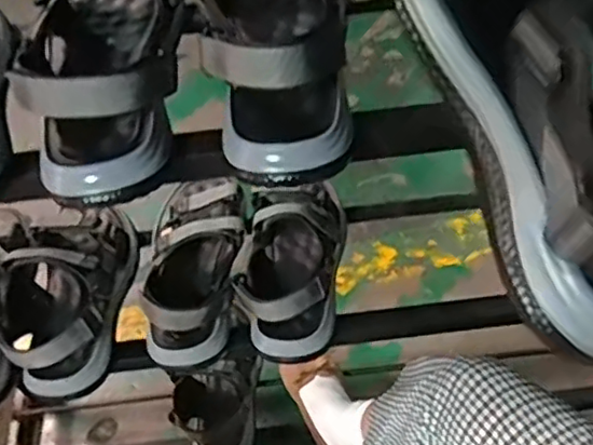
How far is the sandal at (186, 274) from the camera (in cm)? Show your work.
Opposite edges: (204, 180), (177, 369)
True size ~ 21.9 cm
Apparent size = sqrt((204 - 177)**2 + (369 - 180)**2) = 191 px
Focal length ~ 660 px
Depth = focal length * true size / apparent size = 660 * 21.9 / 191 = 75.7 cm
